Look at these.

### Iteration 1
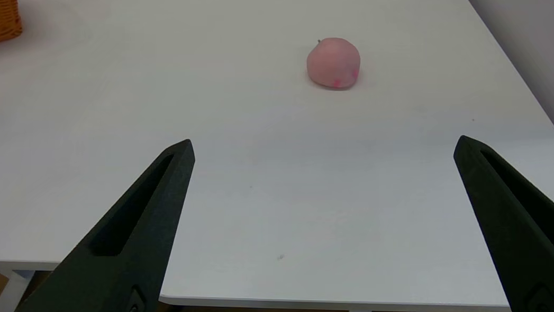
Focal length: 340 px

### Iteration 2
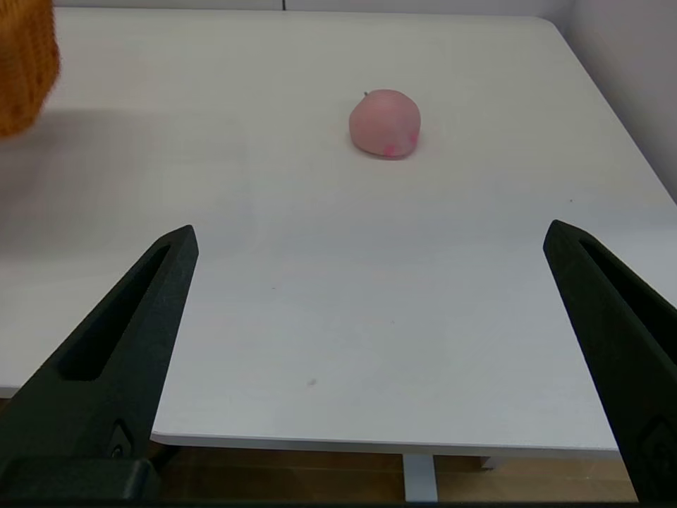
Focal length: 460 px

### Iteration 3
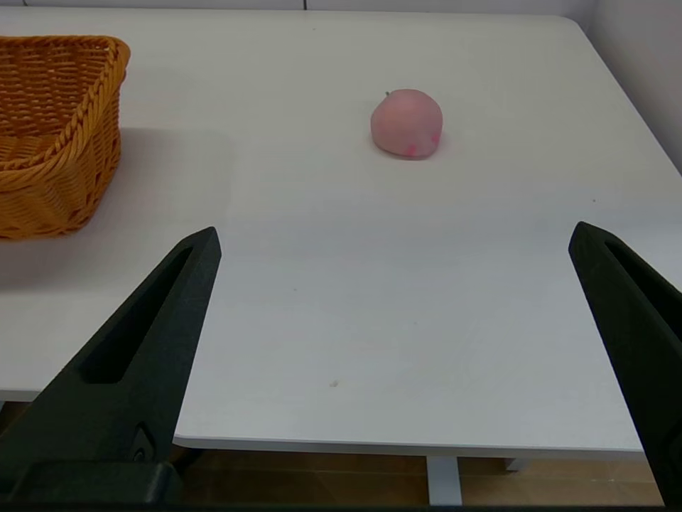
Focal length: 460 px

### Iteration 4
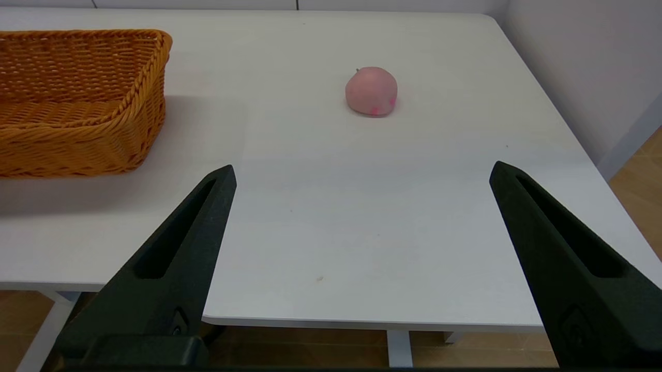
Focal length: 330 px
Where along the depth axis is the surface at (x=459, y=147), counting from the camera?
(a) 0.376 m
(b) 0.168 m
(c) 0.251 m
(a)
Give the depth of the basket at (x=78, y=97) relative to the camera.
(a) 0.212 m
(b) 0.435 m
(b)
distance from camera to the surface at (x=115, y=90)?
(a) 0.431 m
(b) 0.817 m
(a)
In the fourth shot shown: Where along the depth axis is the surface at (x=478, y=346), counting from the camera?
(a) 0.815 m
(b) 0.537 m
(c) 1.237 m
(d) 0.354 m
(a)
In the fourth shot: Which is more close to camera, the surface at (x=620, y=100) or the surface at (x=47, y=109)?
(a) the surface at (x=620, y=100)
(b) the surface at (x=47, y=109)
(a)
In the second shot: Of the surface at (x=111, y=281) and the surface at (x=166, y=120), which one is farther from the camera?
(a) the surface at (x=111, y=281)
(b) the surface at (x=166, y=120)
(b)
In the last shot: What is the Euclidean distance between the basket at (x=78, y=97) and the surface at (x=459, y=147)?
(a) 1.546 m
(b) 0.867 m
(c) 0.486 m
(c)
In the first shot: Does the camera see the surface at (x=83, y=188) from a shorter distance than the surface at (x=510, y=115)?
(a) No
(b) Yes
(b)
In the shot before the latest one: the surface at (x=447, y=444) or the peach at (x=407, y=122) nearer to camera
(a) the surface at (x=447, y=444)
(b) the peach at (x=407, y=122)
(a)
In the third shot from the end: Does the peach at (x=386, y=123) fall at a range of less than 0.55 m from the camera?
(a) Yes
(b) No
(a)
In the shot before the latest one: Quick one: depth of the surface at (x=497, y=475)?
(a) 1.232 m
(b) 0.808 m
(b)
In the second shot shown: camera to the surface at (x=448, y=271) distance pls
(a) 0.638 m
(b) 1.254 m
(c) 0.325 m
(c)
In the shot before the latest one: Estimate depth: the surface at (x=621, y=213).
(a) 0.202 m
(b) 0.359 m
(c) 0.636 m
(b)
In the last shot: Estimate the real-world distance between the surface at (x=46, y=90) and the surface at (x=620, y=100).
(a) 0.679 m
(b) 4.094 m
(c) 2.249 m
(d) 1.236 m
(a)
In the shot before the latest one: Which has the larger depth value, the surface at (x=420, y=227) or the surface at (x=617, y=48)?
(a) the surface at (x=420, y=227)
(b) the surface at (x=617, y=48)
(b)
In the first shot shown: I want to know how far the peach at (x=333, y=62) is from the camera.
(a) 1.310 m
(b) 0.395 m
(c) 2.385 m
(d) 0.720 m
(b)
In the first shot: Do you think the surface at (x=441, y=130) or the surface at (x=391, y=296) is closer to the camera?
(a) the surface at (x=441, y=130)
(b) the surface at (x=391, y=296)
(b)
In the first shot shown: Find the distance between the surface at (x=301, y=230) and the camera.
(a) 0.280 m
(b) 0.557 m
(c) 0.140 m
(a)
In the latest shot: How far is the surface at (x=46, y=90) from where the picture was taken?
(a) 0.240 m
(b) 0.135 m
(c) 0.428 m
(c)
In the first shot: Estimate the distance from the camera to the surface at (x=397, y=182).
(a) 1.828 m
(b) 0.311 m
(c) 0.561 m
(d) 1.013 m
(b)
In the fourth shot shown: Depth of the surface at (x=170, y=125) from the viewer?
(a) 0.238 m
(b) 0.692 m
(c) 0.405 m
(c)
